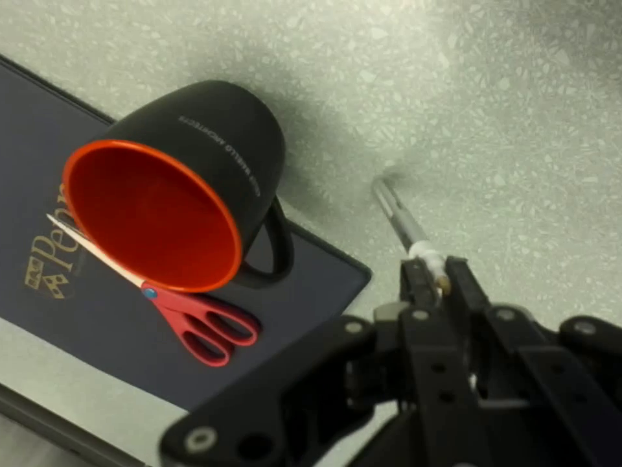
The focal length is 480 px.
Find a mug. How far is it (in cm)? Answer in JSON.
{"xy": [172, 180], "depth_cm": 28.0}
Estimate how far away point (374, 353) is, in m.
0.120
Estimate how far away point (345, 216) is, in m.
0.301
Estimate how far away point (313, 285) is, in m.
0.338
